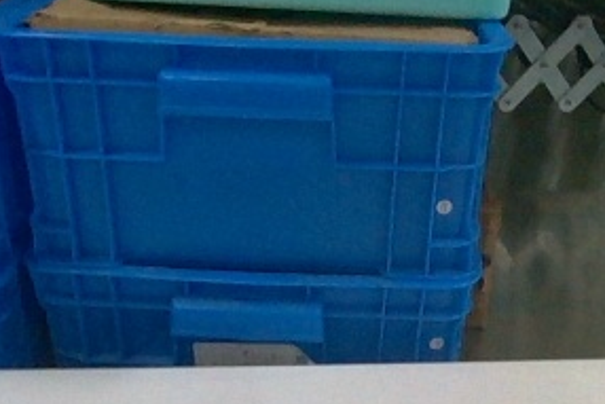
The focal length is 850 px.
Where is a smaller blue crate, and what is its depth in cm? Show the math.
Location: (117, 314)
Opposite edges: (47, 315), (466, 315)
Span in pixels = 466 − 47 = 419 px
Actual span ≈ 29.0 cm
Depth = focal length × actual span ÷ span in pixels = 850 × 29.0 ÷ 419 = 58.8 cm
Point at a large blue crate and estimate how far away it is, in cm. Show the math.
Location: (178, 153)
Opposite edges: (24, 144), (486, 150)
Span in pixels = √((486 − 24)² + (150 − 144)²) = 462 px
Actual span ≈ 29.0 cm
Depth = focal length × actual span ÷ span in pixels = 850 × 29.0 ÷ 462 = 53.4 cm
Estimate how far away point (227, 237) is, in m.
0.562
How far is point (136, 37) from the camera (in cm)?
49.8
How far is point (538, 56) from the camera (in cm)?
132.3
